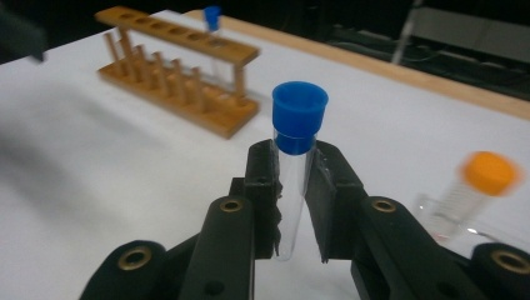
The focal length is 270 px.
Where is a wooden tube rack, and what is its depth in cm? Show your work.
Pixel: (219, 109)
Endpoints: (162, 107), (187, 28)
Apparent span = √((187 - 162)² + (107 - 28)²) = 83 px
Real span ≈ 10.0 cm
Distance = focal length · real span / apparent span = 270 · 10.0 / 83 = 32.5 cm
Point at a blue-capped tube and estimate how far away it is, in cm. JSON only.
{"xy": [299, 96], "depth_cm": 7.0}
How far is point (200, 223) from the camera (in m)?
0.24
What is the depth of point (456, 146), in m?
0.32
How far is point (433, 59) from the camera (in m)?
1.81
